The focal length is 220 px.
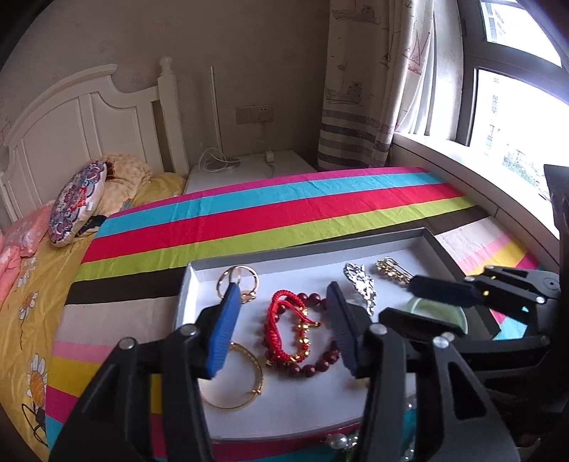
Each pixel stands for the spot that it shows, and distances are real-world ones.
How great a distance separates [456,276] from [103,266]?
1.560 ft

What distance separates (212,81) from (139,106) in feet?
1.14

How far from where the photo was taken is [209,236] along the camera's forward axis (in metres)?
0.30

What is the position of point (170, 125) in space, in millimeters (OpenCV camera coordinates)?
(-500, -484, 793)

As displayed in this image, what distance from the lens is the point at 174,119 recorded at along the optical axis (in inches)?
30.84

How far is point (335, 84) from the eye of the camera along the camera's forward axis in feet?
2.21

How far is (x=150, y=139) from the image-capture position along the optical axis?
80.7 centimetres

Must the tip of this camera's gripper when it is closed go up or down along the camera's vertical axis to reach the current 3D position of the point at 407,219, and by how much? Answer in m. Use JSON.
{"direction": "up", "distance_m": 0.059}

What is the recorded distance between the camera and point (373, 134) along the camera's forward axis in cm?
68.2

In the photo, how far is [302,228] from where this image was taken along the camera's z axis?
12.06 inches

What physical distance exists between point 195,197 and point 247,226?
0.503ft

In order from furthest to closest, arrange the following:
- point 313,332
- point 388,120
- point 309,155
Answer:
point 309,155
point 388,120
point 313,332

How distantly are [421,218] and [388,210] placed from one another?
0.06 m

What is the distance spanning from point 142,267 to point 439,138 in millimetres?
1015

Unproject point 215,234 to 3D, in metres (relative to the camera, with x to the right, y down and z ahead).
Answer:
(-0.097, 0.000, 0.302)

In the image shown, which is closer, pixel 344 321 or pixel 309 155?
pixel 344 321

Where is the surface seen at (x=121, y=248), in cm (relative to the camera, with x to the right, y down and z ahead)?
(-25.9, 2.2, 28.1)

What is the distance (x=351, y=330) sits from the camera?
7.9 centimetres

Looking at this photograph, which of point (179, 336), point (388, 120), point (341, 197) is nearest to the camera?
point (179, 336)

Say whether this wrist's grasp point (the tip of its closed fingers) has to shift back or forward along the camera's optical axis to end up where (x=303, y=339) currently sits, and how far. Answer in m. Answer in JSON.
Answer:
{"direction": "forward", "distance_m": 0.040}

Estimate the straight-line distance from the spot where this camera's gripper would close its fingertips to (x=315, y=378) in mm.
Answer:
86

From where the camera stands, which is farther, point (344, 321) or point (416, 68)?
point (416, 68)

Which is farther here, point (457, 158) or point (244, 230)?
point (457, 158)

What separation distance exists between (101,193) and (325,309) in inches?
32.32

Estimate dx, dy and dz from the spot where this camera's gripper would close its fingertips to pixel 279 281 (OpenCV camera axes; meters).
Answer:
(-0.004, 0.015, 0.098)

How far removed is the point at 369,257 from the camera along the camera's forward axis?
0.817 feet

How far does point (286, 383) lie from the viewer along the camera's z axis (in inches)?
5.69
